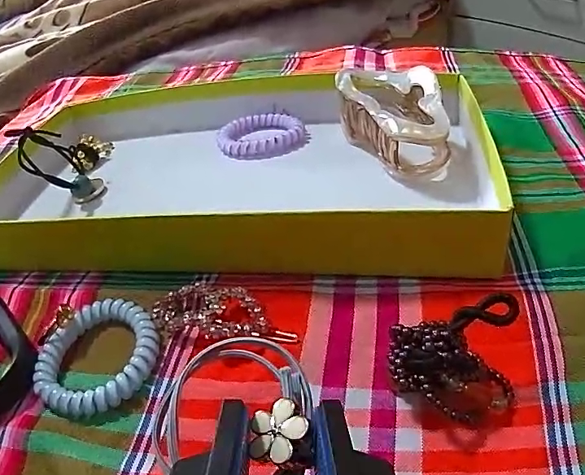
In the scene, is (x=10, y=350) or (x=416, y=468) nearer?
(x=416, y=468)

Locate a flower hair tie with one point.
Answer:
(281, 429)

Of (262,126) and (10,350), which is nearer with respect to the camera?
(10,350)

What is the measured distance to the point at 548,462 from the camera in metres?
0.13

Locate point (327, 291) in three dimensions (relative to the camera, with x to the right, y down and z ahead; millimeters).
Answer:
(14, 21, 196)

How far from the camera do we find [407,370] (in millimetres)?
144

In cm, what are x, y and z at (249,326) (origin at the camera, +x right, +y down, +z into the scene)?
(-1.5, 3.2, 17.7)

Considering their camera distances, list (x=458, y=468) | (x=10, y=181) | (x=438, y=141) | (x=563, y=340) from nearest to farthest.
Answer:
(x=458, y=468) → (x=563, y=340) → (x=438, y=141) → (x=10, y=181)

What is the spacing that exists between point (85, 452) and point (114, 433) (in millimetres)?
13

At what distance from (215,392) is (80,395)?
49mm

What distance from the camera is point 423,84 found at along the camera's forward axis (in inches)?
10.03

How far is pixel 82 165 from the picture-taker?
304mm

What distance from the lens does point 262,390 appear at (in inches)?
6.38

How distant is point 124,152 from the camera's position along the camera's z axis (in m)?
0.32

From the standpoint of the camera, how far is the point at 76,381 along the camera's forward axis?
0.570 ft

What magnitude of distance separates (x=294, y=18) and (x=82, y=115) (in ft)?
1.41

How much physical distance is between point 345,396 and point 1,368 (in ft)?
0.47

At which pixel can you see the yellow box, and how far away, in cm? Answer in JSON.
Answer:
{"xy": [232, 250], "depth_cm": 20.0}

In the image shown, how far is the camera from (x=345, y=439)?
94 mm
